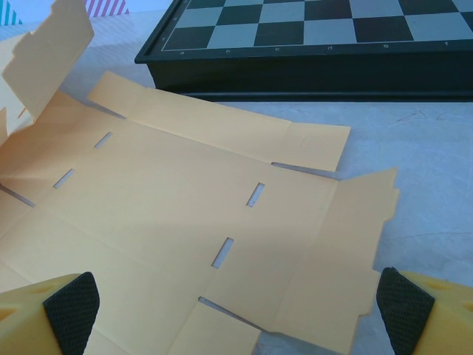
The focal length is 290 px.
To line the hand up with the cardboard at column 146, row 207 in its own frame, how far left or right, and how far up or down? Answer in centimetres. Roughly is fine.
left 6, then down 3
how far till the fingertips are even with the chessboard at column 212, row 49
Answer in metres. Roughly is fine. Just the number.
0.19
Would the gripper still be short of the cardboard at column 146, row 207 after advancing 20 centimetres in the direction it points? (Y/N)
N
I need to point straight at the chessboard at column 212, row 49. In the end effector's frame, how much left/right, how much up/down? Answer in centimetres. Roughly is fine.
left 2, then up 6
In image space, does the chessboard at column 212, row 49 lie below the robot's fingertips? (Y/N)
N
